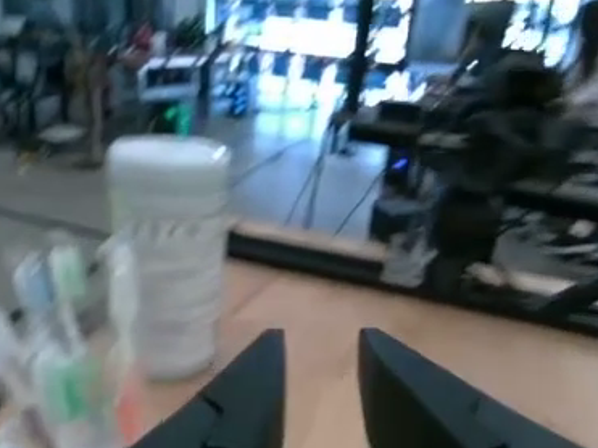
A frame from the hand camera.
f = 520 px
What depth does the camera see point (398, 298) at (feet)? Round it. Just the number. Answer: 2
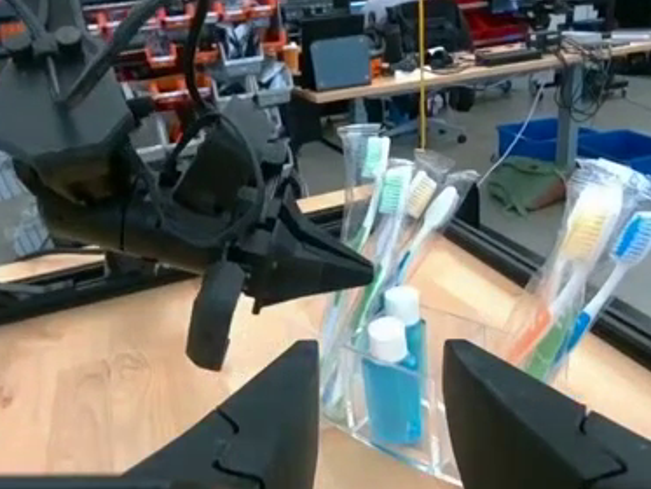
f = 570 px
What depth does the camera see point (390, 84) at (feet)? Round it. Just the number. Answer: 8
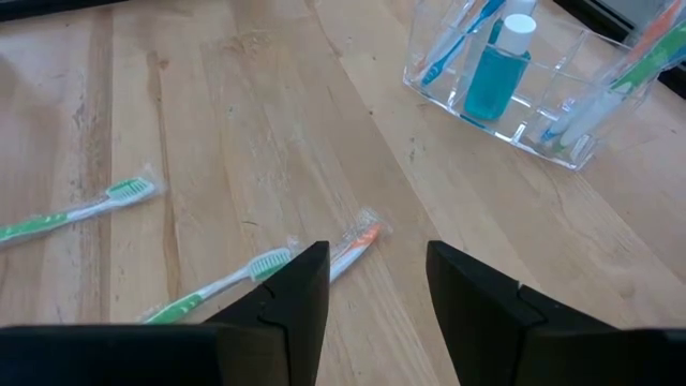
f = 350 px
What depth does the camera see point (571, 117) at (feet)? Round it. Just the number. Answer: 1
